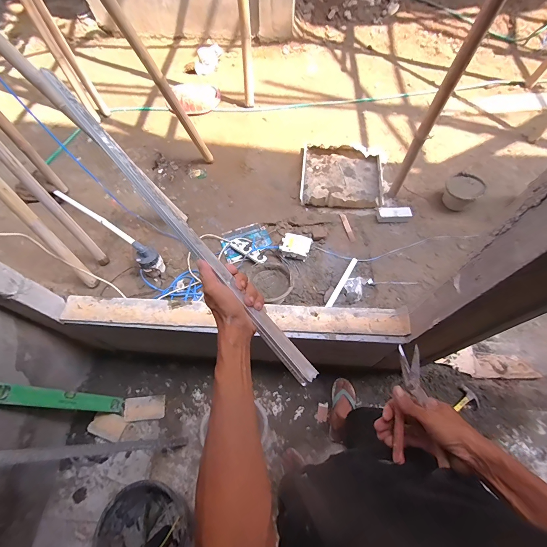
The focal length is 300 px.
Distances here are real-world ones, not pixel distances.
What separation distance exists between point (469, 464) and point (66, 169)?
2.797m

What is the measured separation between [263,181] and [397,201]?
942 mm

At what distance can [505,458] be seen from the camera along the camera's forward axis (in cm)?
37.1

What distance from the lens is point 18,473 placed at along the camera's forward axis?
1066mm

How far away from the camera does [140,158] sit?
2.288 meters

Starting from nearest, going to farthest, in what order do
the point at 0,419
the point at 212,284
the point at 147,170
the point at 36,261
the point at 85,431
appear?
the point at 212,284 → the point at 0,419 → the point at 85,431 → the point at 36,261 → the point at 147,170

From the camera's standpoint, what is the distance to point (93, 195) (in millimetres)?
2133

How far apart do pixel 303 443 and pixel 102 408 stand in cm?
83.6

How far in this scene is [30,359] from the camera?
3.383 feet

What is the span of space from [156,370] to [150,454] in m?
0.329

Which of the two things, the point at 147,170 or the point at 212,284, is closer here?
the point at 212,284

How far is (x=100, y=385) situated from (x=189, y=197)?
1285 millimetres

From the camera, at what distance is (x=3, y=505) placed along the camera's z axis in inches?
39.43

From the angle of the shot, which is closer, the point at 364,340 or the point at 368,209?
the point at 364,340

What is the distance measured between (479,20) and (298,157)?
1276 mm

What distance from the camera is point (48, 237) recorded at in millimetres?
1494

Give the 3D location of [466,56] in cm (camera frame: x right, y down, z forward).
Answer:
(79.8, -89.7, 124.8)

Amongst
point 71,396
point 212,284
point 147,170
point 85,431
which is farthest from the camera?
point 147,170

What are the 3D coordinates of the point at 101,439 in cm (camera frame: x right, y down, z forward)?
(-70.5, 68.1, 123.6)

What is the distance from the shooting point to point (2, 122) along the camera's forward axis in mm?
1629

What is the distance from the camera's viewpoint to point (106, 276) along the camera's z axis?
1.834 m

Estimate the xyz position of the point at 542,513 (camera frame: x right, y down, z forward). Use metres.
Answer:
(0.301, 0.269, 0.338)

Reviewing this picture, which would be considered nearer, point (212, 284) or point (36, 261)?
point (212, 284)
